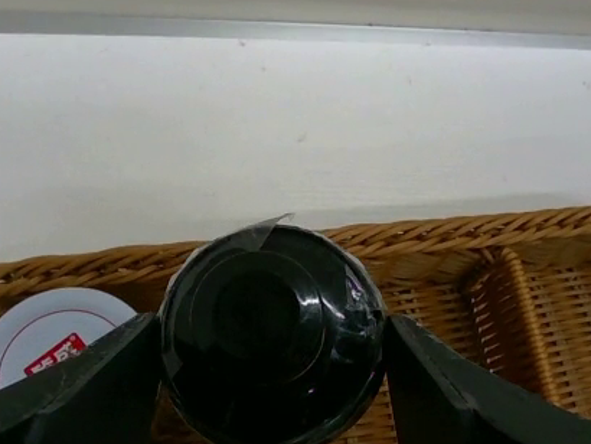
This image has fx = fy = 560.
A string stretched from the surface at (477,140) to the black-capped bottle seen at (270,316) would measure 0.292 m.
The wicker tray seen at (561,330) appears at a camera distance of 0.321 m.
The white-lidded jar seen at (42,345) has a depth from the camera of 0.187 m.
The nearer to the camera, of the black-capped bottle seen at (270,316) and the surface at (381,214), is the black-capped bottle seen at (270,316).
